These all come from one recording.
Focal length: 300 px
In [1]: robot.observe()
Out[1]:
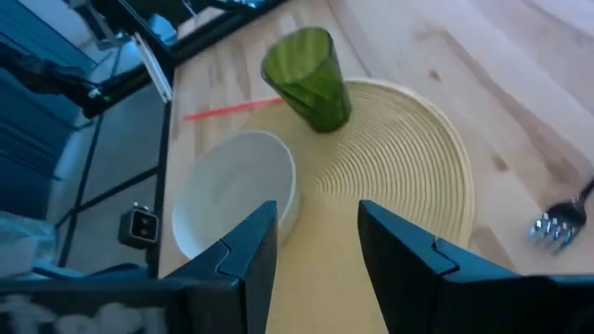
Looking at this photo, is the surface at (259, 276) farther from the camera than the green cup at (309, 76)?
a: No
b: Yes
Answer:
a
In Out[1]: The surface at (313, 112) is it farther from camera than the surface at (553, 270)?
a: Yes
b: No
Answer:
a
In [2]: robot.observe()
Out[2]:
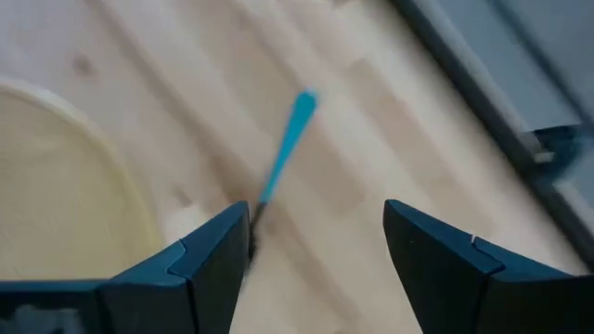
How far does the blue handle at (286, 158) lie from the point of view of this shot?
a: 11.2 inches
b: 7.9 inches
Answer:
a
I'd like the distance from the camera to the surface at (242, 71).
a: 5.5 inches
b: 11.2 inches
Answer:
b
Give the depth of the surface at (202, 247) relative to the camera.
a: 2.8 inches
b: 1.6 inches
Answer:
a
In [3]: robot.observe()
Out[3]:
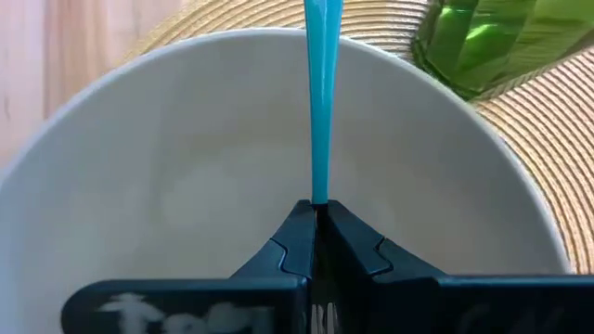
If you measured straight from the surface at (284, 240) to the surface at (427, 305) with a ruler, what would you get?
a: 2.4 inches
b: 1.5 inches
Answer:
b
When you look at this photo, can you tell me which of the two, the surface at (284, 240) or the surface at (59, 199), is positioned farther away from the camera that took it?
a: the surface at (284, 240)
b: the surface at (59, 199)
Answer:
b
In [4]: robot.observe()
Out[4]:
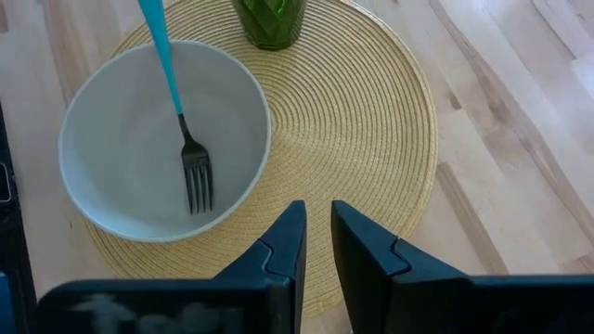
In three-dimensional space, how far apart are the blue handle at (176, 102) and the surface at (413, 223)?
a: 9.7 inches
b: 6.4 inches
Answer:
a
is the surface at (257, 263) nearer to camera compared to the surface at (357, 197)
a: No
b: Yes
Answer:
b
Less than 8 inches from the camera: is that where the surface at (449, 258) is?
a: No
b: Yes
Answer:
a
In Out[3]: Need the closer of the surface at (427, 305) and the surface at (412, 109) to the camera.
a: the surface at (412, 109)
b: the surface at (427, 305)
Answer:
b
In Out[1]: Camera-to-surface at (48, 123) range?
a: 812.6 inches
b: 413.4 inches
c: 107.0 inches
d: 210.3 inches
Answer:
c
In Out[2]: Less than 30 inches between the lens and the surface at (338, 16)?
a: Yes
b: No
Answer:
a
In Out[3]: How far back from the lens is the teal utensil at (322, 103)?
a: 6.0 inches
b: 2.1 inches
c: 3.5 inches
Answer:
c
